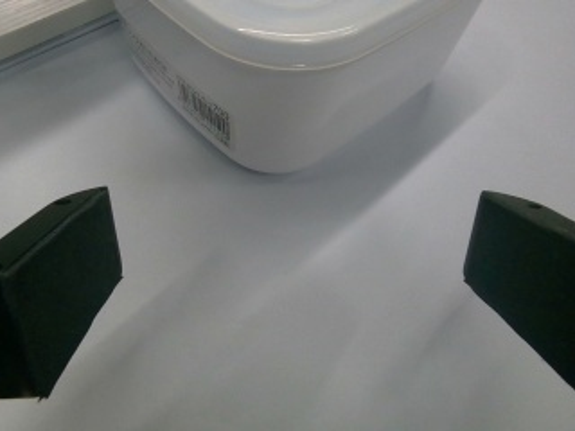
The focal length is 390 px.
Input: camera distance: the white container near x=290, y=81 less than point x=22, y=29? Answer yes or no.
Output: yes
